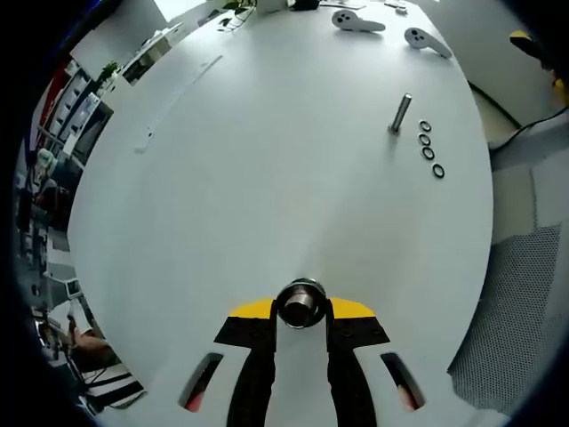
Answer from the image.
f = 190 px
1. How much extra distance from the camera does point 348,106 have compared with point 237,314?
12.5 centimeters
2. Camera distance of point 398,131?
19.2 centimeters
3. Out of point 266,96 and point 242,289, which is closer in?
Point 242,289
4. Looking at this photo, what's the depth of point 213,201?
20.2 centimeters
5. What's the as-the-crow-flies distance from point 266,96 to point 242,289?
25.6 centimeters
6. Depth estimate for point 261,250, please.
18.1 centimeters
